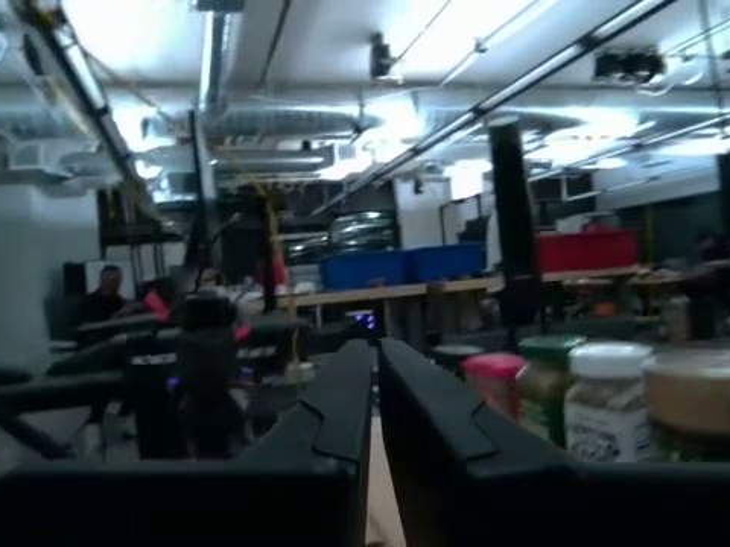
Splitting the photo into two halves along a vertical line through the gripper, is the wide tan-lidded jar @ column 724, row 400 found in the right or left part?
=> Right.
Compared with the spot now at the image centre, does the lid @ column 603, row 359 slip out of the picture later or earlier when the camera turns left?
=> Earlier.
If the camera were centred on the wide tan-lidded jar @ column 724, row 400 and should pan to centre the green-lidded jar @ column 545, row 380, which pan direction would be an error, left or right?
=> Right.
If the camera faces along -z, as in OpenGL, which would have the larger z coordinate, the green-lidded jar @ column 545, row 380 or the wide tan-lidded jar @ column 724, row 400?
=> The wide tan-lidded jar.
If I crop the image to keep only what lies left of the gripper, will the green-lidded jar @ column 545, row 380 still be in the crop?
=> No.
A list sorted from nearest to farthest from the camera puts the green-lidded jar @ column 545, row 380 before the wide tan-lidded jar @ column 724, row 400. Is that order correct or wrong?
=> Wrong.
